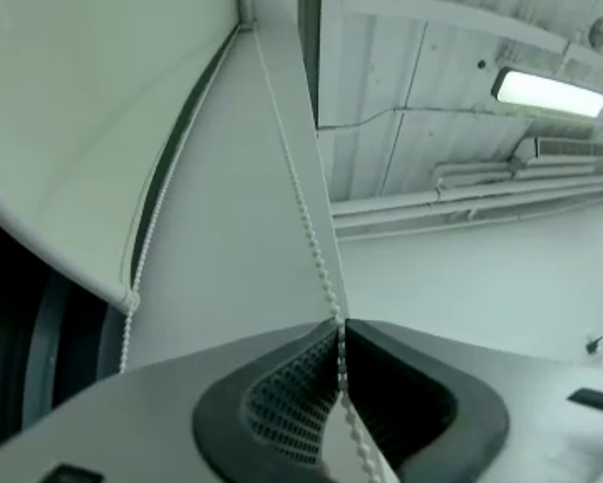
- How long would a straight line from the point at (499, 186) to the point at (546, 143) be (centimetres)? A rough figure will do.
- Roughly 62 cm.
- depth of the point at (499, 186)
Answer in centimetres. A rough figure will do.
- Somewhere near 168 cm.
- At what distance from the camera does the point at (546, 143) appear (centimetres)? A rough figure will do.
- Maybe 144 cm.
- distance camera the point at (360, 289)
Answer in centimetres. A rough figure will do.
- It's about 196 cm away.
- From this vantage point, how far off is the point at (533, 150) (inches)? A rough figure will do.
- Its depth is about 59 in.
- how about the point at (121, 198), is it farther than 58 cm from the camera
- no
